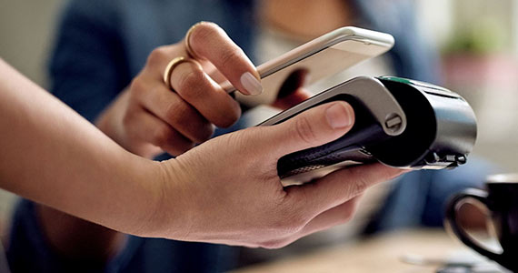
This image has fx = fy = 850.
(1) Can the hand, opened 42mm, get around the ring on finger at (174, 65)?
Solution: yes
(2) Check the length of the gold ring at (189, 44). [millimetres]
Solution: 22mm
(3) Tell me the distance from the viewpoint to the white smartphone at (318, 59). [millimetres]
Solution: 508mm
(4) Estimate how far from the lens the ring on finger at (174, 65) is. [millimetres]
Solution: 546mm
